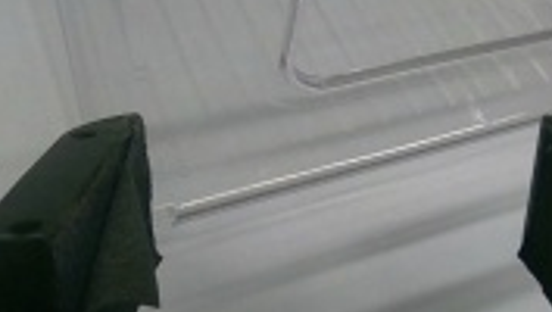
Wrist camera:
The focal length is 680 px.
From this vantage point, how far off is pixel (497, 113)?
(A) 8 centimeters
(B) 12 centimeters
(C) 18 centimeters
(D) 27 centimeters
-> (C) 18 centimeters
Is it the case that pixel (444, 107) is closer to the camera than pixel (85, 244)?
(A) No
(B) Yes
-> (A) No
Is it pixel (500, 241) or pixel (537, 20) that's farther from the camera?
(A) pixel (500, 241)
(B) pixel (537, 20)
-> (B) pixel (537, 20)
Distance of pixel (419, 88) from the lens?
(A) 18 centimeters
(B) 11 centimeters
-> (A) 18 centimeters
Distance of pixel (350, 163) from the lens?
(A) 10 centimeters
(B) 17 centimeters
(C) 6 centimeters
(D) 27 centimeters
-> (B) 17 centimeters
